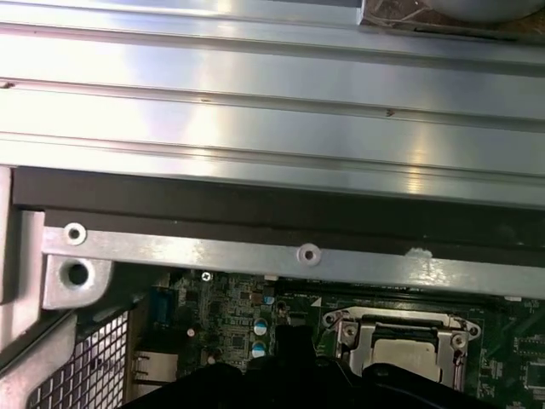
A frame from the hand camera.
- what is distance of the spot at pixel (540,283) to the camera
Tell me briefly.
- Looks like 69 mm.
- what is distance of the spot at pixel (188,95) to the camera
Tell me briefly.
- Looks like 74 mm.
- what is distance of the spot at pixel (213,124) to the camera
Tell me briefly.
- Looks like 72 mm.
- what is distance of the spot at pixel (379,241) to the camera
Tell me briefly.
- Looks like 70 mm.
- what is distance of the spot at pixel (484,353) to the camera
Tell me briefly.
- Looks like 218 mm.
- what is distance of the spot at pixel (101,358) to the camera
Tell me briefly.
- Looks like 157 mm.
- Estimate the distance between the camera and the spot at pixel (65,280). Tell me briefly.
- Around 74 mm.
